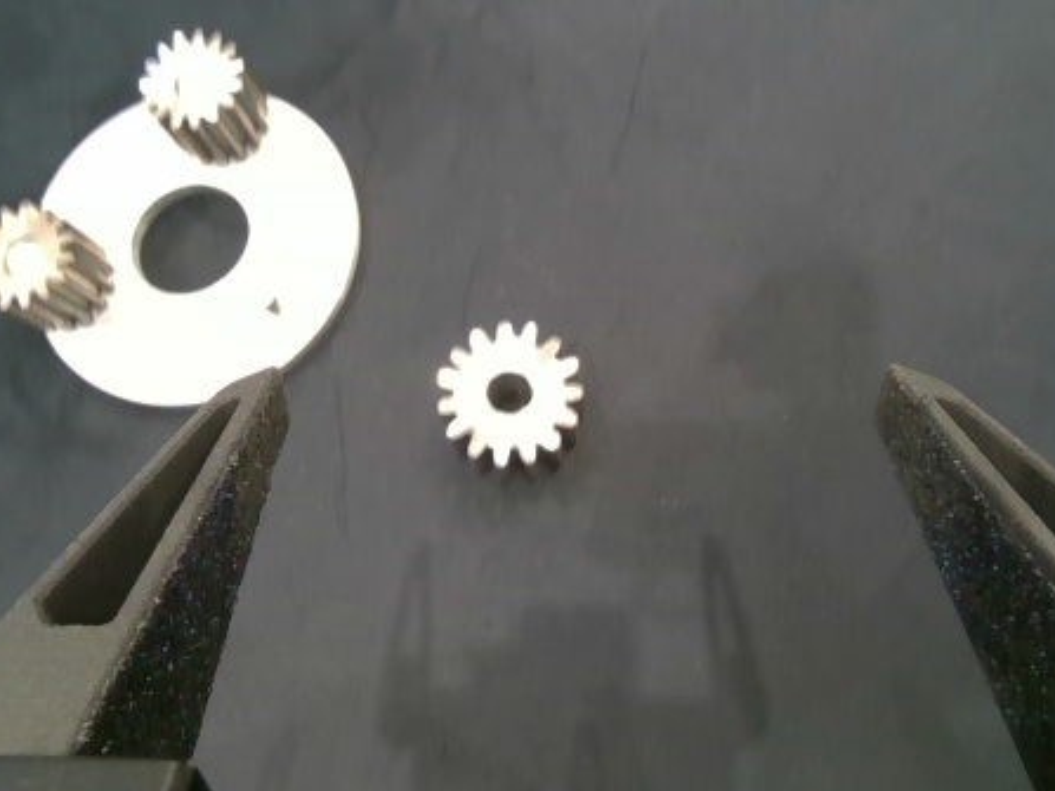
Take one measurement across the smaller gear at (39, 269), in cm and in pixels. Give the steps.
Physical size ≈ 3.9 cm
Edge pixels: (17, 315), (63, 223)
Apparent size = √((63 - 17)² + (315 - 223)²) = 103 px
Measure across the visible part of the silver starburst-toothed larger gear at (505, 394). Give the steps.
Physical size ≈ 4.9 cm
Edge pixels: (439, 400), (582, 388)
Apparent size = √((582 - 439)² + (400 - 388)²) = 144 px
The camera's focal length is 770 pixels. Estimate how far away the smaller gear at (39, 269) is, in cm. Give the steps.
Depth = focal length × physical size / apparent size = 770 × 3.9 / 103 = 29.2 cm
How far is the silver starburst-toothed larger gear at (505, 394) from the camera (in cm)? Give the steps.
Depth = focal length × physical size / apparent size = 770 × 4.9 / 144 = 26.2 cm
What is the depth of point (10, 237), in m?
0.288
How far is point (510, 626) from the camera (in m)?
0.273
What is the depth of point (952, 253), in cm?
29.2
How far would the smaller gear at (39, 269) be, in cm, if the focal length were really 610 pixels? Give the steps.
Depth = focal length × physical size / apparent size = 610 × 3.9 / 103 = 23.1 cm
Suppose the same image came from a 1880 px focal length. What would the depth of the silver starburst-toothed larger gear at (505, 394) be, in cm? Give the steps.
Depth = focal length × physical size / apparent size = 1880 × 4.9 / 144 = 64.0 cm
